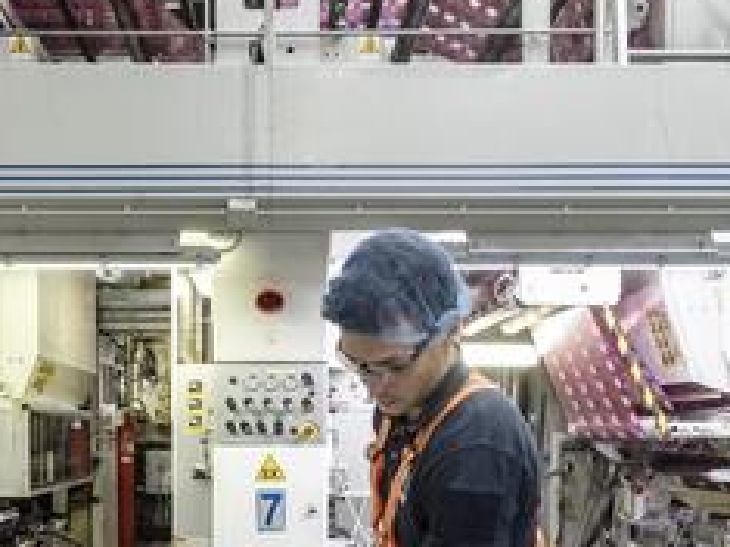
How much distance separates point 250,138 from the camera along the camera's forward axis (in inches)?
152

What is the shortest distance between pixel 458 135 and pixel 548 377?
190 inches

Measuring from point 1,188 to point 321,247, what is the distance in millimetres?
1548

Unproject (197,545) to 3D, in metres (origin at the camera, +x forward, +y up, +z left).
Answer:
(6.53, -1.78, 1.10)

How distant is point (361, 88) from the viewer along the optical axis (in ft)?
12.8

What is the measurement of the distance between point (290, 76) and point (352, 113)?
271 mm

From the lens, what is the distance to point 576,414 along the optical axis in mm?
7924

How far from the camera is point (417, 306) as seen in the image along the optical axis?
5.92ft

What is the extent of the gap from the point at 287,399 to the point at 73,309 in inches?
143

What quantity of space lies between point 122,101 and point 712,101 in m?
2.18

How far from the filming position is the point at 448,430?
1.84m

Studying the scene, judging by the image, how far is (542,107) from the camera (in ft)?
12.9

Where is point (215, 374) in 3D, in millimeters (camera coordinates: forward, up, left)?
(4883, -490, 723)

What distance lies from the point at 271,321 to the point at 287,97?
1334mm

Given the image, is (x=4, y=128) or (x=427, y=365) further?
(x=4, y=128)

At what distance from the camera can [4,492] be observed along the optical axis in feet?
19.6

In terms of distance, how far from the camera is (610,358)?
6992 mm

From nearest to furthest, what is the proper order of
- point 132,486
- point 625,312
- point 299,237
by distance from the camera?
point 299,237 < point 625,312 < point 132,486

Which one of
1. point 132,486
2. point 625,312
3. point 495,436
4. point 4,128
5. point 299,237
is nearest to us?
point 495,436

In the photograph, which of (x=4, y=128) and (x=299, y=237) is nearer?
(x=4, y=128)

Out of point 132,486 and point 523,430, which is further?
point 132,486

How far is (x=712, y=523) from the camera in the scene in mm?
6567

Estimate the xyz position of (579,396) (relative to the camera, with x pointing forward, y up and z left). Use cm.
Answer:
(772, -93, -158)
